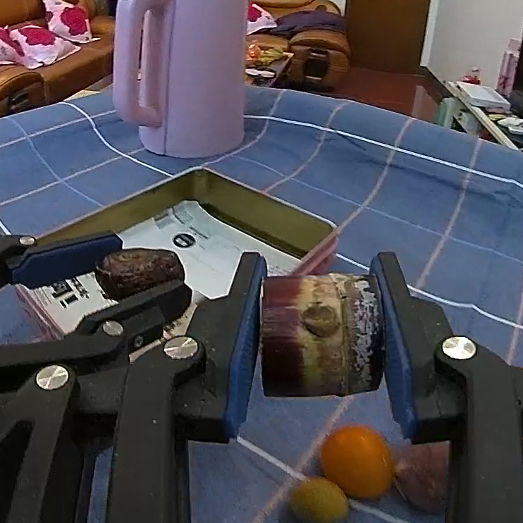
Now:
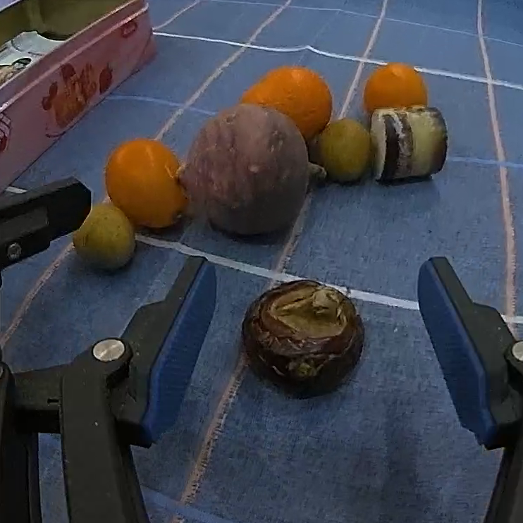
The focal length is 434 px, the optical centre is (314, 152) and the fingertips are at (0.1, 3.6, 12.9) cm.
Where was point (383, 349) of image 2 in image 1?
out of view
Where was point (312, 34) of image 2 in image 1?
[474, 283]
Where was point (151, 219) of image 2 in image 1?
[362, 494]
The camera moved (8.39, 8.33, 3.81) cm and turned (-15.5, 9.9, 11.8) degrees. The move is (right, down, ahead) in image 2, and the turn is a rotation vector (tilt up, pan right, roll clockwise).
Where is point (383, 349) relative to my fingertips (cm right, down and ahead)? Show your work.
Match in image 1: out of view, so can't triangulate
Estimated depth ≈ 13.3 cm
Right of the camera ≈ 2.3 cm
Down from the camera ≈ 6.6 cm
Offset = (right, down, depth) - fingertips = (2.3, 6.6, 13.3) - (0.1, 3.6, 12.9) = (2.2, 3.0, 0.4) cm
Is that point where the fingertips would close? no
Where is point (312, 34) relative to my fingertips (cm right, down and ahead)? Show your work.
Match in image 1: (474, 283)
Lens distortion: too large to triangulate
Estimated depth ≈ 32.7 cm
Right of the camera ≈ -0.1 cm
Down from the camera ≈ -9.2 cm
Offset = (right, down, depth) - fingertips = (-0.1, -9.2, 32.7) - (0.1, 3.6, 12.9) = (-0.2, -12.8, 19.8) cm
Is that point where the fingertips would close? no
